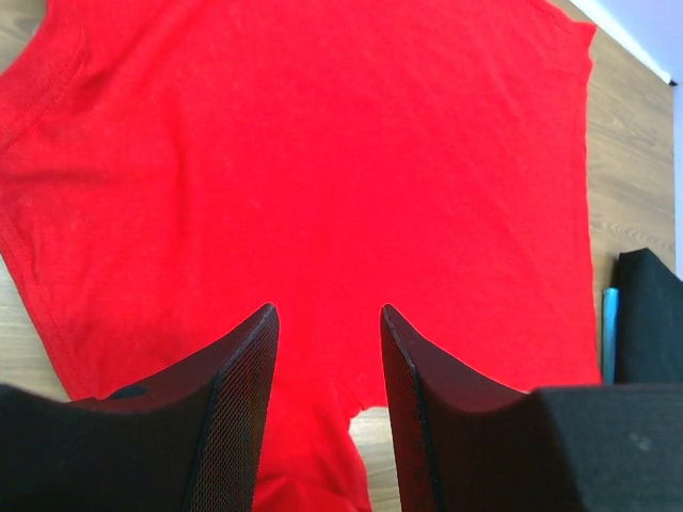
The cloth at column 323, row 159 — how far ahead of the fingertips along the approach axis? Answer in a sentence. -> The cloth at column 323, row 159 lies ahead of the gripper tips, along the gripper axis, by 19.9 cm.
Do I correct left or right to get aligned with the cloth at column 323, row 159? Answer in a sentence. -> Compared with the jaws, the cloth at column 323, row 159 is off to the left.
